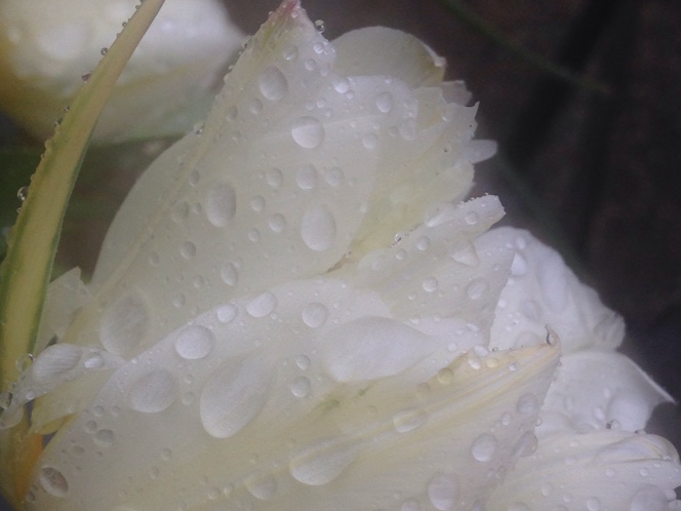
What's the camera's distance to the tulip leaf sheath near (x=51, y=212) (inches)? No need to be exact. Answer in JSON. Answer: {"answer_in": 5}
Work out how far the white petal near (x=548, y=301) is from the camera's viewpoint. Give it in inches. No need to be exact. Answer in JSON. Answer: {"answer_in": 6}
